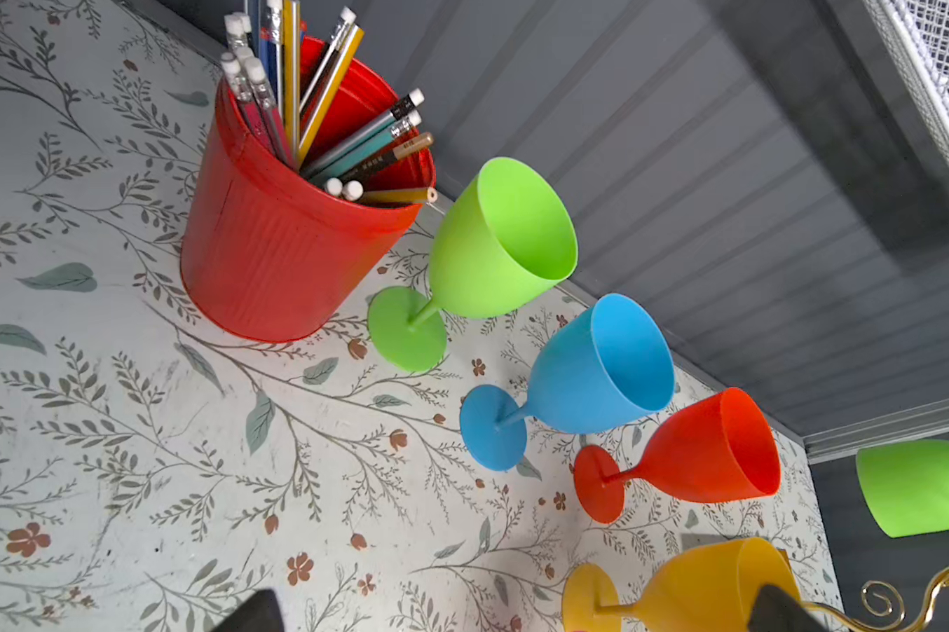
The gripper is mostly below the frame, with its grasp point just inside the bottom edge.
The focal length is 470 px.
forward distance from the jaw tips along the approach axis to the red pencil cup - 18.3 cm.
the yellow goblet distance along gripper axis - 14.5 cm.
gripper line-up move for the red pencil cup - Left 11.8 cm; up 2.0 cm.
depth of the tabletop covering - 25.3 cm.
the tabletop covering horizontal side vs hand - Left.
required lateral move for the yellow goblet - Right.
